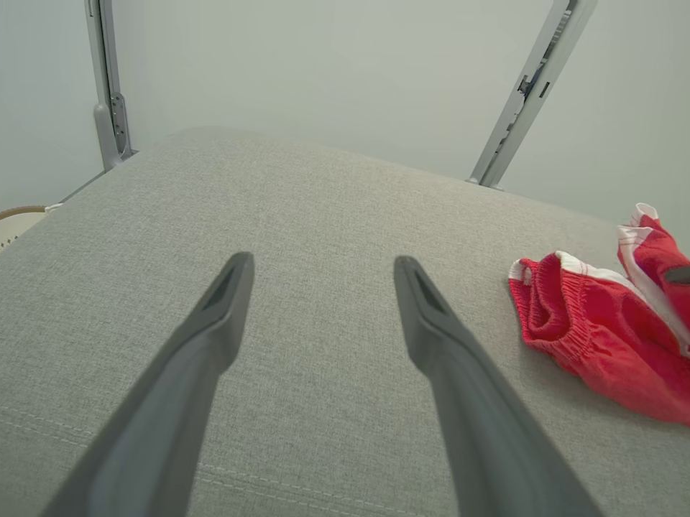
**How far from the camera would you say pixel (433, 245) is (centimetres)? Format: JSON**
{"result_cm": 38.3}

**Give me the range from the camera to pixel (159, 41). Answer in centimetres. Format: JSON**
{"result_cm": 78.3}

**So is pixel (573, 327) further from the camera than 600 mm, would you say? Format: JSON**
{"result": false}

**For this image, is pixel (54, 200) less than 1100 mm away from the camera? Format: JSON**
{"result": true}

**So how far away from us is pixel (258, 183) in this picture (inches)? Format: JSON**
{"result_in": 16.0}

